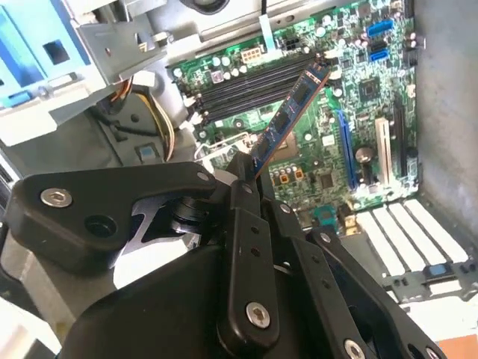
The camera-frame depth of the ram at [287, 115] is 14 centimetres.
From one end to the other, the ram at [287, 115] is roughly 5 centimetres.
